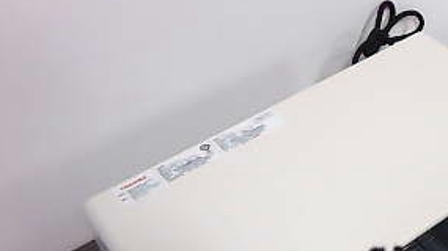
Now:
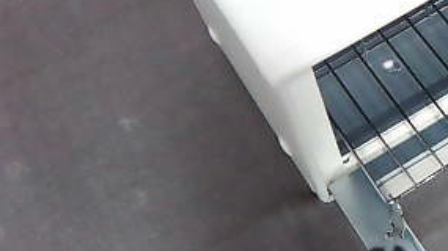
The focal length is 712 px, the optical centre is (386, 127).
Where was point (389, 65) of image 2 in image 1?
out of view
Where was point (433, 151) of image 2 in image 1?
out of view
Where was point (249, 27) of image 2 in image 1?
out of view
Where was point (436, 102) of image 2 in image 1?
out of view
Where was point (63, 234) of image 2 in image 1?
out of view
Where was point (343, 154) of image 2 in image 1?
out of view
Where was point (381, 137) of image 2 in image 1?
out of view
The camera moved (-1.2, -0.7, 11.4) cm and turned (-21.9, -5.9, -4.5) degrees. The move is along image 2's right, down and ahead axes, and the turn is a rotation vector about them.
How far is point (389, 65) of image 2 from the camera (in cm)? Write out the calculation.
Same point in image 1: out of view, so can't triangulate
Depth by eye ~ 53.9 cm
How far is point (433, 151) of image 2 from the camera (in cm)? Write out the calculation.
Same point in image 1: out of view, so can't triangulate
Depth by eye ~ 51.9 cm
